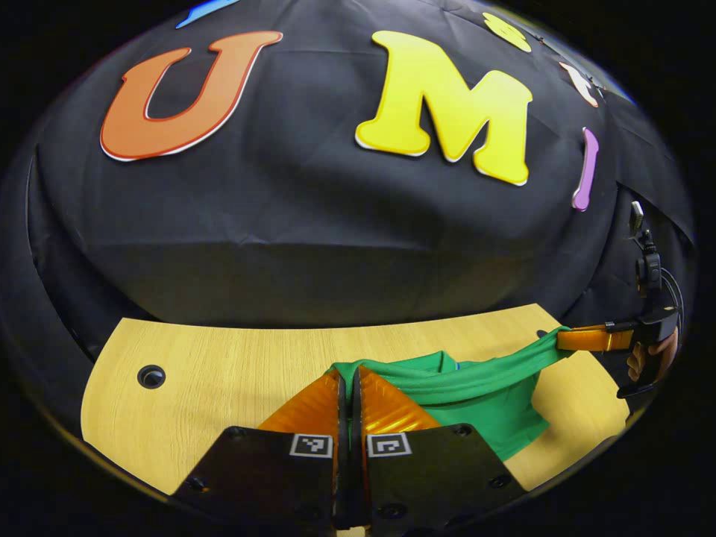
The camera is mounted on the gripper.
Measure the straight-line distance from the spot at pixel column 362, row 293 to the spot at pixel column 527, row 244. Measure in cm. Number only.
38.7
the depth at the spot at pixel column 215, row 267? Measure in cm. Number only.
31.9
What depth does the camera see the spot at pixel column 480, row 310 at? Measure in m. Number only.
0.519
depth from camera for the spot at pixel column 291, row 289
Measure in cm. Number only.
37.3
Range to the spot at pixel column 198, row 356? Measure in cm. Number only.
29.4
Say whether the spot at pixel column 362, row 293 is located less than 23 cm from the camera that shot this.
no
